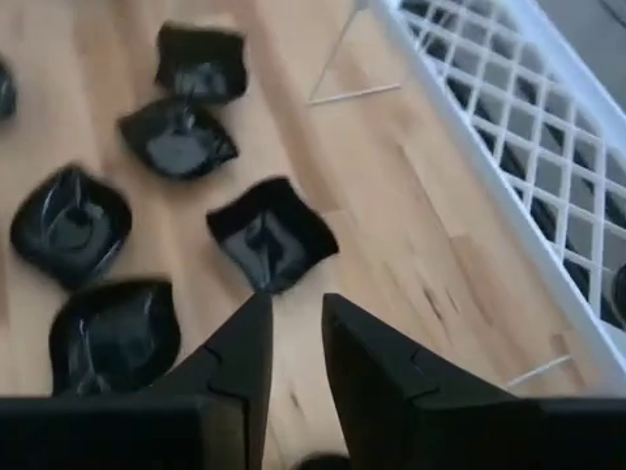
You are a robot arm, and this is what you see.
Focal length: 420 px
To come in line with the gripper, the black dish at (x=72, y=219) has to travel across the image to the right.
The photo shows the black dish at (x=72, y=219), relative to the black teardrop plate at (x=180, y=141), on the left.
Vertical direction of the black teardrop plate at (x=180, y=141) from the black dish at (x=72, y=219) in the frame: up
